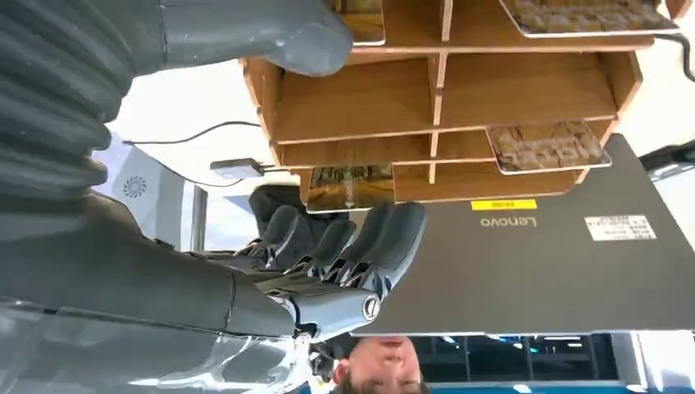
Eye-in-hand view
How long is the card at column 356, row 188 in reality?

About 5.3 cm.

